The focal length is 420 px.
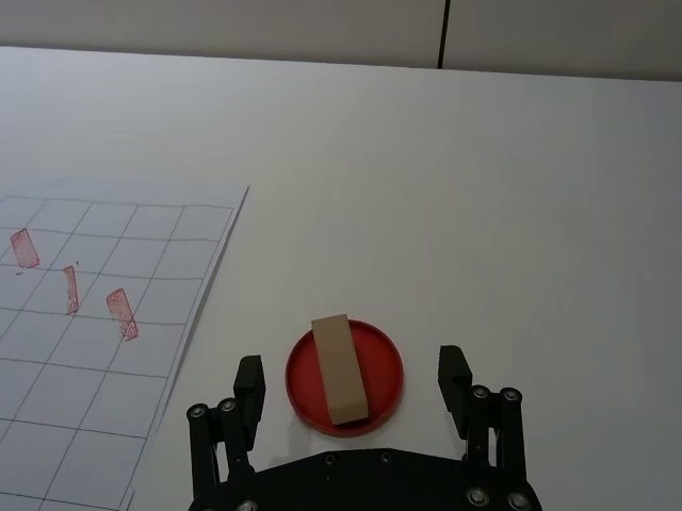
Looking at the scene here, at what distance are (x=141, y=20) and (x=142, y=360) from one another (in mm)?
363

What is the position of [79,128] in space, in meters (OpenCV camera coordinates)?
(-0.238, -0.117, 0.382)

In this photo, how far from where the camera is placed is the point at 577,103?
14.28 inches

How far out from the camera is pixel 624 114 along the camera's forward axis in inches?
13.90

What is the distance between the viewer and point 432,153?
0.340m

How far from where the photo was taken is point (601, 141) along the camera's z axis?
0.339m

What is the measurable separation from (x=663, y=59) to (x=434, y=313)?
0.321 metres

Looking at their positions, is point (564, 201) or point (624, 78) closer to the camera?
point (564, 201)

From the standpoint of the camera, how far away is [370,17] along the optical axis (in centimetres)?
38.3

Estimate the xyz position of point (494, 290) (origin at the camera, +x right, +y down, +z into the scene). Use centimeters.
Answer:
(10.1, 2.2, 27.0)

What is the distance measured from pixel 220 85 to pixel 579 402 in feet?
1.285

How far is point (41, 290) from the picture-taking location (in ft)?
0.926

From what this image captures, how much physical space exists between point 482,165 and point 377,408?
20.8cm

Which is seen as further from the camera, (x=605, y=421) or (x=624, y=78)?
(x=624, y=78)

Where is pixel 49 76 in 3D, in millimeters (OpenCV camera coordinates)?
(-301, -188, 433)

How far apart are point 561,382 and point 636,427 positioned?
4.0 centimetres

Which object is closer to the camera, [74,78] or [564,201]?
[564,201]

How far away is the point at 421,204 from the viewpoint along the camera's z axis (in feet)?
1.025

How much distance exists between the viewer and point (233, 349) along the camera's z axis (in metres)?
0.253

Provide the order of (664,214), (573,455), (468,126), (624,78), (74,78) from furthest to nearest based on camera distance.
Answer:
(74,78), (624,78), (468,126), (664,214), (573,455)

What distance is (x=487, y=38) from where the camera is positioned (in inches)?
14.87

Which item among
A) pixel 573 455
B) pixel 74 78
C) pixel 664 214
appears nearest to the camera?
pixel 573 455

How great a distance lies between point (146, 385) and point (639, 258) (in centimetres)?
32.4
